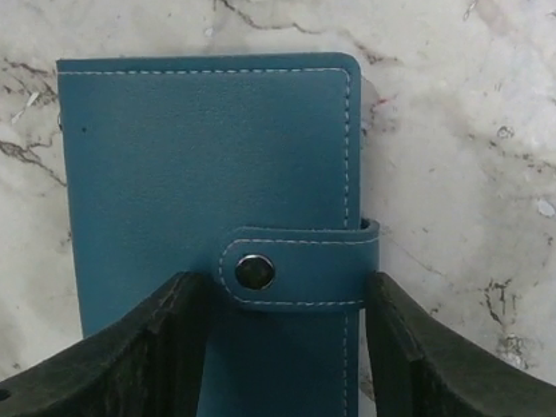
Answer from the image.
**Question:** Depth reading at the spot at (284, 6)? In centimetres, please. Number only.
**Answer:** 14.9

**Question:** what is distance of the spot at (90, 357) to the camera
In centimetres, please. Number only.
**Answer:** 9.1

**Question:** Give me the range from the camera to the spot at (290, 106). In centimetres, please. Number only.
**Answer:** 13.6

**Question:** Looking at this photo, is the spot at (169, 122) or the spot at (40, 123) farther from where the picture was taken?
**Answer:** spot at (40, 123)

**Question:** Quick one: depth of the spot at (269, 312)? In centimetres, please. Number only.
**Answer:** 14.7

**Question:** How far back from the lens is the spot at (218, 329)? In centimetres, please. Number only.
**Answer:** 15.1

